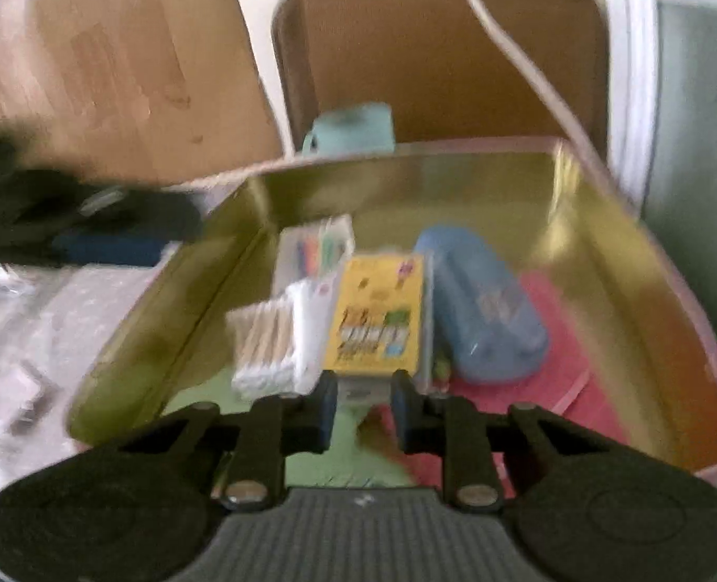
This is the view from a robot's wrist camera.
<question>what depth is the surface at (222,152) at</question>
<answer>about 43.7 centimeters</answer>
<question>is the blue case at (481,297) closer than 14 centimeters to the camera</question>
<answer>no</answer>
<question>The teal mug at (352,127) — depth?</question>
<answer>about 37.7 centimeters</answer>
